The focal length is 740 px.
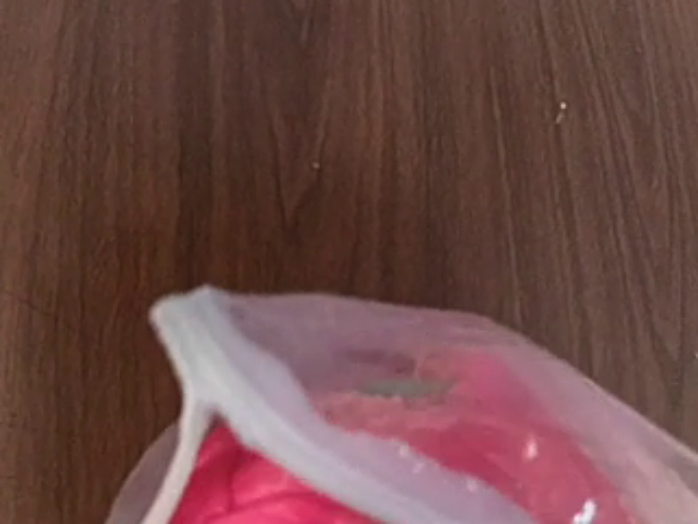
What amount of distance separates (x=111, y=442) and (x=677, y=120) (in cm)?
33.6

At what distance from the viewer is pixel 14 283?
23.7 centimetres

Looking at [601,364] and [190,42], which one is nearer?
[190,42]

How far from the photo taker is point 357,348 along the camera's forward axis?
0.269 m

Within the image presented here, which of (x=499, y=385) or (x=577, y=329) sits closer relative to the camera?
(x=499, y=385)

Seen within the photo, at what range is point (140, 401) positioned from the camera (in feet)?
0.799

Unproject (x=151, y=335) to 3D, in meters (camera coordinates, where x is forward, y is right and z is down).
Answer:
(0.251, -0.069, 0.025)

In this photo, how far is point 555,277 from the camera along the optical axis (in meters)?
0.322

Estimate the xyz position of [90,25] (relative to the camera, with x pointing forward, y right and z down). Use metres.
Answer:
(0.272, -0.102, -0.095)

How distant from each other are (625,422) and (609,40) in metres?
0.209

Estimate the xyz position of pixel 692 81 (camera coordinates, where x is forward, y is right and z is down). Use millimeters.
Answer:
(402, 204, -111)

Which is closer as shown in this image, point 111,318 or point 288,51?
point 111,318

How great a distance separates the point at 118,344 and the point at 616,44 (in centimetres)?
30.5

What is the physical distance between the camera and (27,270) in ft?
0.787

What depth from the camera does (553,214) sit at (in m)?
0.330

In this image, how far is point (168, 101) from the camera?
0.276m

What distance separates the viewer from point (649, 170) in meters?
0.364

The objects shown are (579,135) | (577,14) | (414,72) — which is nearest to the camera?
(414,72)

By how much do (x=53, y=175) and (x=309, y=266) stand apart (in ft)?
0.334

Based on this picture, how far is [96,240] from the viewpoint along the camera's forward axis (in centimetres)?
25.2

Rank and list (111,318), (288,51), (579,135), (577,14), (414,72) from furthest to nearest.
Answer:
(577,14) > (579,135) > (414,72) > (288,51) > (111,318)

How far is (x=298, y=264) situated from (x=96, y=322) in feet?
0.258

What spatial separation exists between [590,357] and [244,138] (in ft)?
0.583
